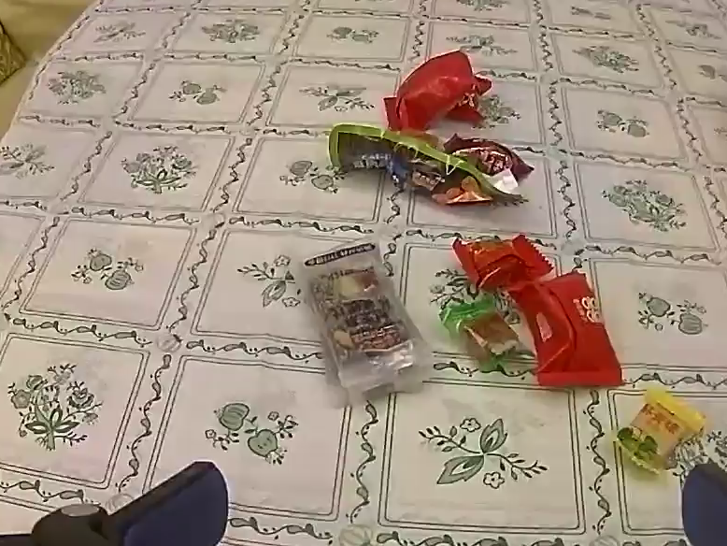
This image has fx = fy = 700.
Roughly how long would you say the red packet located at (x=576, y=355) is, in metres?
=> 0.055 metres end to end.
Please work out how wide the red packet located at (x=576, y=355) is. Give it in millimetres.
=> About 34 millimetres across.
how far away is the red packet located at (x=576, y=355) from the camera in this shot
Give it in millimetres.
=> It's about 319 millimetres away.
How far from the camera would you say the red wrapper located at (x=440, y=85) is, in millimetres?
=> 427 millimetres or so.
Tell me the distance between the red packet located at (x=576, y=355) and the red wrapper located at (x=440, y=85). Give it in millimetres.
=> Looks like 205 millimetres.
